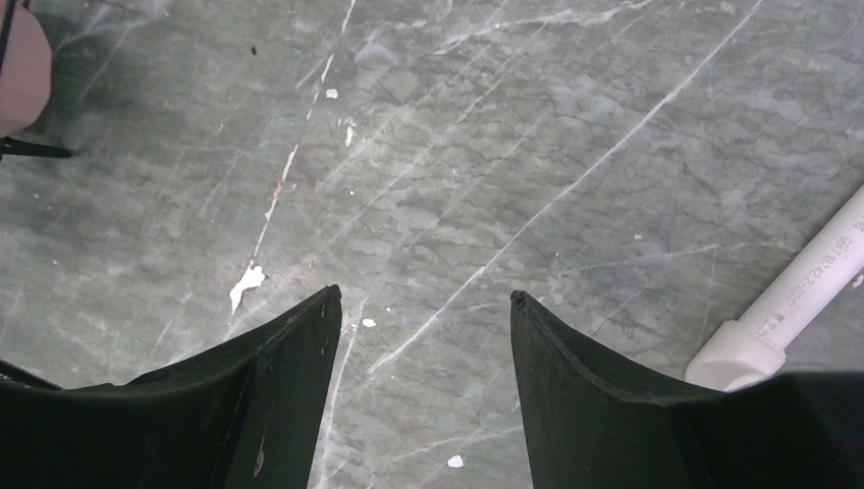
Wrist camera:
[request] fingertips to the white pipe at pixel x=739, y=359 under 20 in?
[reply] Yes.
